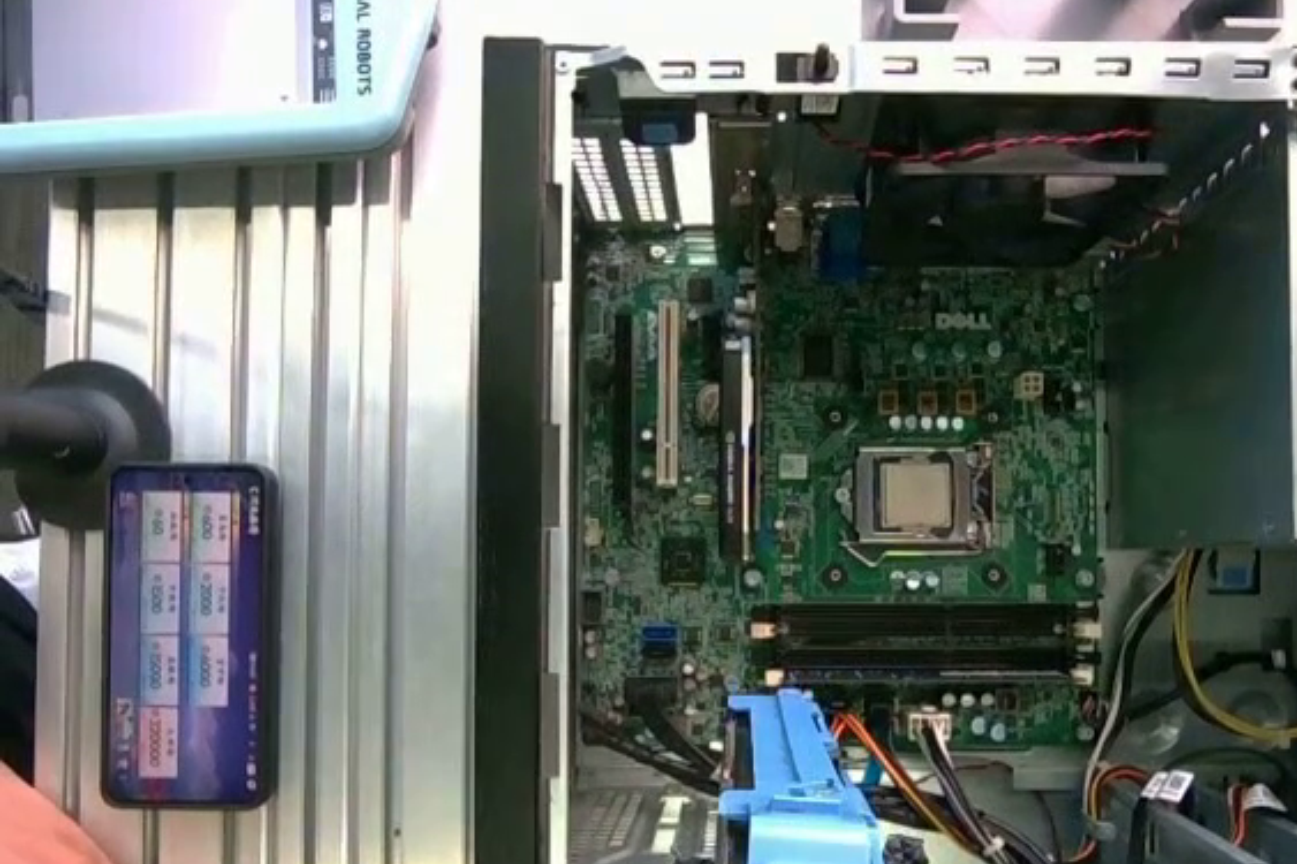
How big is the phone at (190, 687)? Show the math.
Real span ≈ 16.4 cm
Endpoints: (188, 808), (194, 467)
Span in pixels = √((194 - 188)² + (808 - 467)²) = 341 px
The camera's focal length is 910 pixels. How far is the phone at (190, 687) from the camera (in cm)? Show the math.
Distance from the camera = focal length · real span / span in pixels = 910 · 16.4 / 341 = 43.8 cm
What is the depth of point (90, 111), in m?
0.427
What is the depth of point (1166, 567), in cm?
44.0
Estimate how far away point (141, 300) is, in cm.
45.1
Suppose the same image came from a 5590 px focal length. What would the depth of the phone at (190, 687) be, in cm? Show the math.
Distance from the camera = focal length · real span / span in pixels = 5590 · 16.4 / 341 = 268.8 cm
